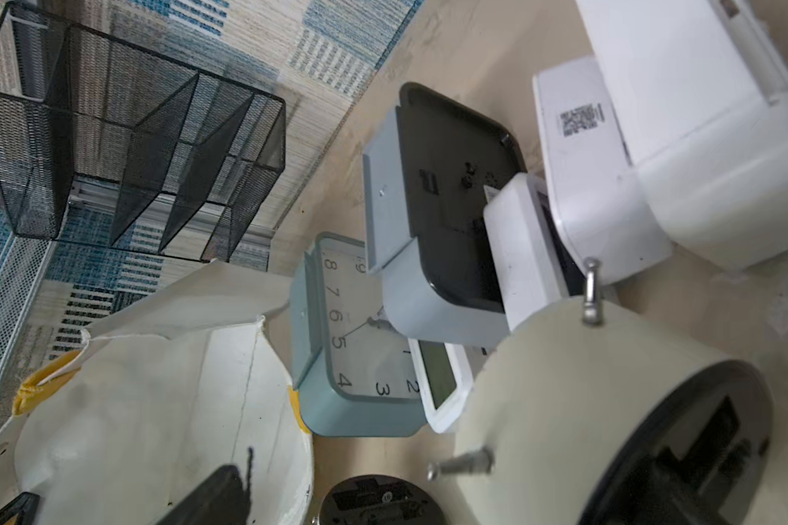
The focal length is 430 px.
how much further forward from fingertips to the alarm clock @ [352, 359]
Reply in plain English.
Ignoring sideways offset, the alarm clock @ [352, 359] is ahead of the fingertips along the tool axis by 17.1cm.

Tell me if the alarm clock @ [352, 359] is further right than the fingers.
no

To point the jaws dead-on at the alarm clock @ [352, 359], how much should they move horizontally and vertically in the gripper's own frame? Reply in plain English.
The alignment correction needed for the alarm clock @ [352, 359] in the tool frame is 6.3cm left and 10.7cm down.

